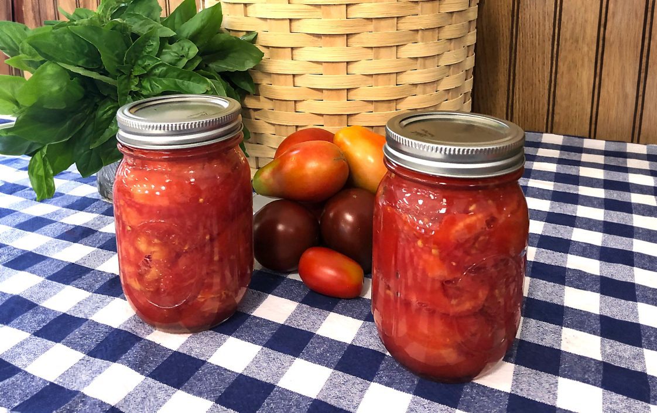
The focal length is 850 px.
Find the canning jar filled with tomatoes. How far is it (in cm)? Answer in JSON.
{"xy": [448, 242], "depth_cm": 43.0}
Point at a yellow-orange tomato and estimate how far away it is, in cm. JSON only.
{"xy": [304, 173], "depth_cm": 54.7}
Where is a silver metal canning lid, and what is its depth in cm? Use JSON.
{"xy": [454, 143], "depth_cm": 42.0}
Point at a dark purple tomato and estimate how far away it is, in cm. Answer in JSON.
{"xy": [350, 225], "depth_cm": 53.8}
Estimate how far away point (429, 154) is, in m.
0.422
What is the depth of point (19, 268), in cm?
56.4
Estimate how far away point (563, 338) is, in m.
0.489
